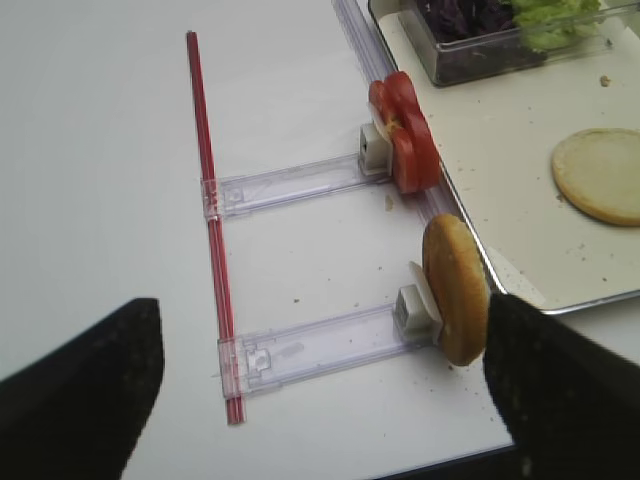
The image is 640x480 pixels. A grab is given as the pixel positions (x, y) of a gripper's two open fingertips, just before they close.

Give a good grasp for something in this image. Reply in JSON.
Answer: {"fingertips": [[388, 230], [525, 307]]}

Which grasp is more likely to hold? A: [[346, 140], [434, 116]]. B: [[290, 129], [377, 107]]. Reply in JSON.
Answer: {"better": "A", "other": "finger_hits_object"}

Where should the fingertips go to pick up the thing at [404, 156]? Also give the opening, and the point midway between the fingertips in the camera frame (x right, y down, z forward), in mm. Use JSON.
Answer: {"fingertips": [[350, 146], [436, 126]], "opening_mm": 68, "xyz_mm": [55, -61, 371]}

